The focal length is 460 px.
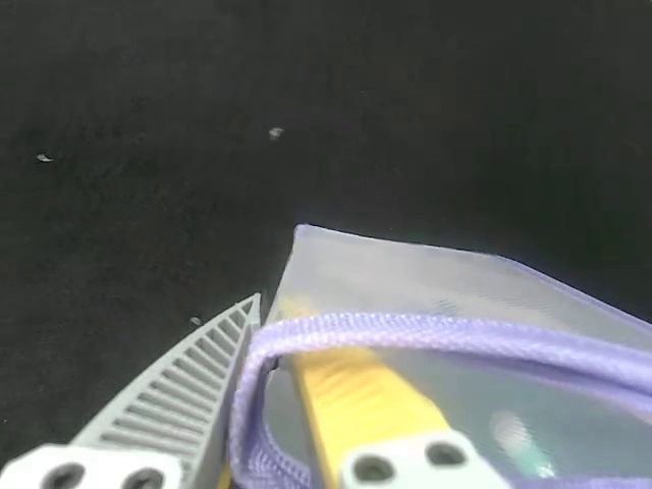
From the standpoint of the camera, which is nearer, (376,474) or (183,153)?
(376,474)

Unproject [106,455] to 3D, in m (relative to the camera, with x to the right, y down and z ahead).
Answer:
(-0.032, 0.034, 0.072)

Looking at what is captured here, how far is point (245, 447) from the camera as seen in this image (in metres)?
0.10

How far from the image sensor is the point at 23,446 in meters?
0.27

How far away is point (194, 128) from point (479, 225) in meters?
0.19

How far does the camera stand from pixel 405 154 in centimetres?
30.0

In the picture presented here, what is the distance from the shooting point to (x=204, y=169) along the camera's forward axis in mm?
279

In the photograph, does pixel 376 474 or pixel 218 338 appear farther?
pixel 218 338

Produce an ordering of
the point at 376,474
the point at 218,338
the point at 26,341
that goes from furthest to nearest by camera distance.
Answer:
the point at 26,341
the point at 218,338
the point at 376,474

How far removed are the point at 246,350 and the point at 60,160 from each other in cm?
22.7

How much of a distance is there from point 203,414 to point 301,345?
0.03 m

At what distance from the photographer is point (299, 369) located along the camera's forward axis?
102mm

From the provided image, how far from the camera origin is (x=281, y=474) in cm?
10.2

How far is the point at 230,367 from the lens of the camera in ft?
0.34

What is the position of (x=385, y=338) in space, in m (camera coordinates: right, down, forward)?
(0.016, 0.022, 0.101)

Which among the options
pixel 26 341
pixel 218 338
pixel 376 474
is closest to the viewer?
pixel 376 474

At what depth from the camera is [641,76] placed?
1.005 feet

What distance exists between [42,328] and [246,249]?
0.13m

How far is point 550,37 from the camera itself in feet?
1.00

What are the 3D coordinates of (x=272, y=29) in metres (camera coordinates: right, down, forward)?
(-0.026, -0.131, 0.291)

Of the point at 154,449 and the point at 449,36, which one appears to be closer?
the point at 154,449

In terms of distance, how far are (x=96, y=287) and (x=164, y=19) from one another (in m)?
0.17

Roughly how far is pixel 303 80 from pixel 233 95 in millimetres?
44
